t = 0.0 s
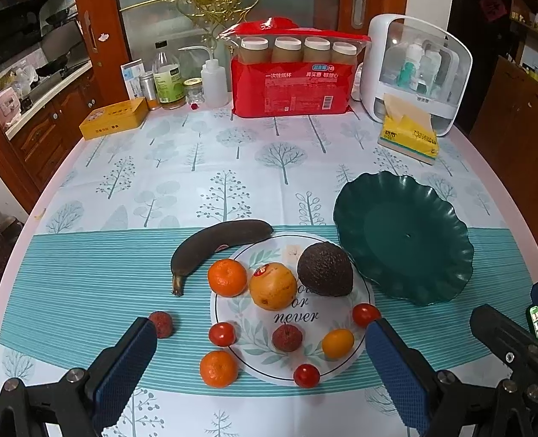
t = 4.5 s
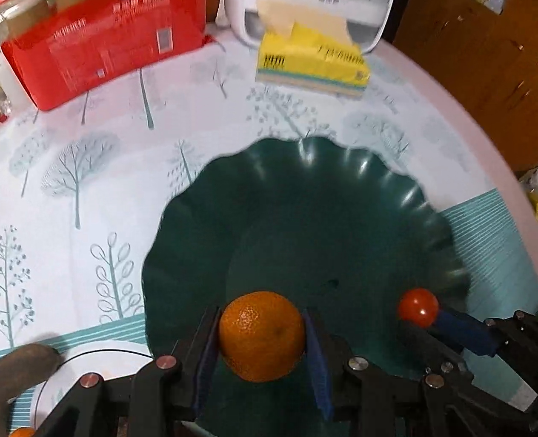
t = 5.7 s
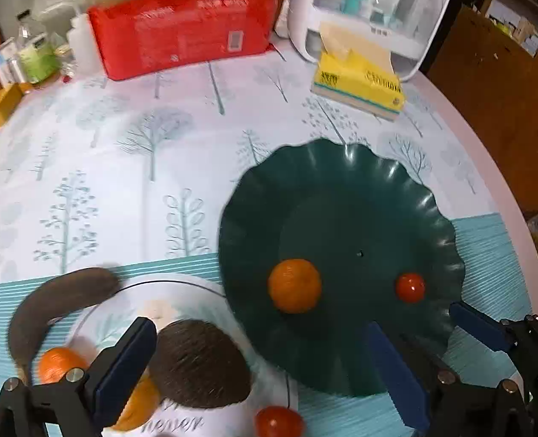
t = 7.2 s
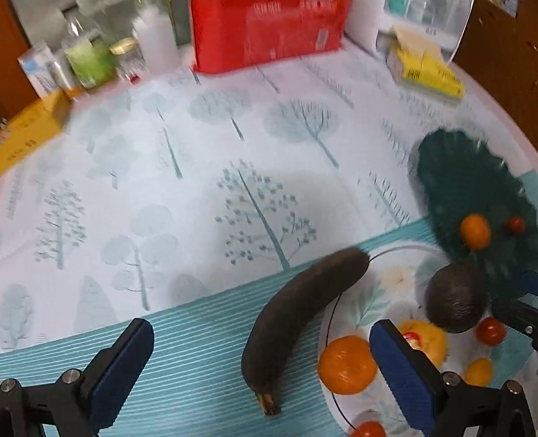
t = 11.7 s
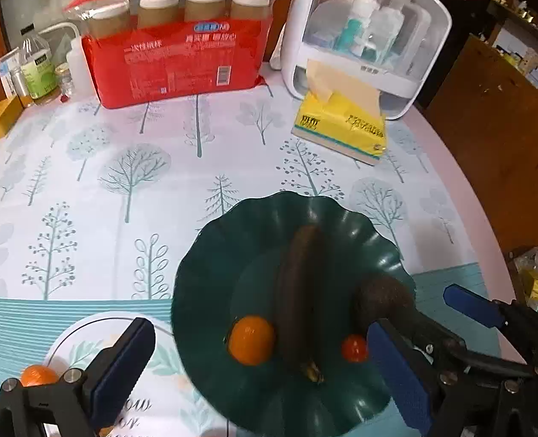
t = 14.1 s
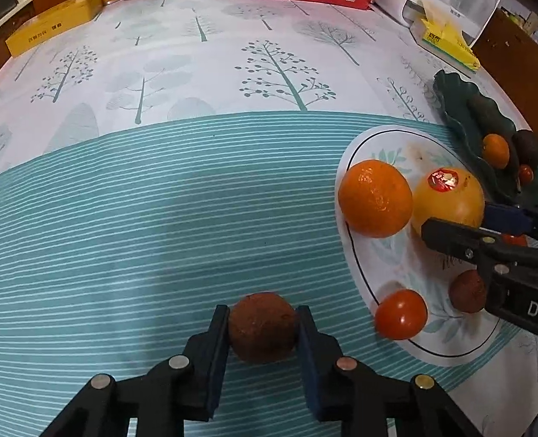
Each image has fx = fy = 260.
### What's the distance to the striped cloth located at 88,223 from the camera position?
About 13.1 cm

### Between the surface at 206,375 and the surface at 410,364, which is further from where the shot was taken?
The surface at 410,364

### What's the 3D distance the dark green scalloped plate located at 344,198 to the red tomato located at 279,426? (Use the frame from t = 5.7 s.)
About 20.9 cm

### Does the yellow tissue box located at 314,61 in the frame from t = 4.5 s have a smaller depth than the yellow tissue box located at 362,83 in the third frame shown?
Yes

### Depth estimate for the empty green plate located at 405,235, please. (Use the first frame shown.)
About 36.0 cm

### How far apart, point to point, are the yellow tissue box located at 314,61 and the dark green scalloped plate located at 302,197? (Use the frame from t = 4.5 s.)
About 17.8 cm

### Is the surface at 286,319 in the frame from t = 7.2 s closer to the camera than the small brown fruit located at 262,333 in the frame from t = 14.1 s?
No

